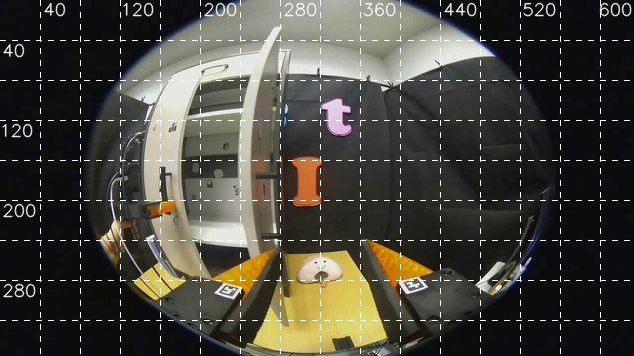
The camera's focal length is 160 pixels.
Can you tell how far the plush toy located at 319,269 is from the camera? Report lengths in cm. 60.5 cm.
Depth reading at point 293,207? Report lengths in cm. 85.9 cm.
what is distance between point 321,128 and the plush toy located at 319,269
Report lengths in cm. 82.7 cm.
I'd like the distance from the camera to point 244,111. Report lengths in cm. 15.7 cm.
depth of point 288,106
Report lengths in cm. 80.2 cm.
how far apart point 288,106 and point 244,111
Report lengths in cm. 76.0 cm.
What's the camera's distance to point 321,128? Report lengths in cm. 85.7 cm.
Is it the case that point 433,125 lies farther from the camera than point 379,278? Yes.
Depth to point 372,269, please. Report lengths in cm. 9.6 cm.
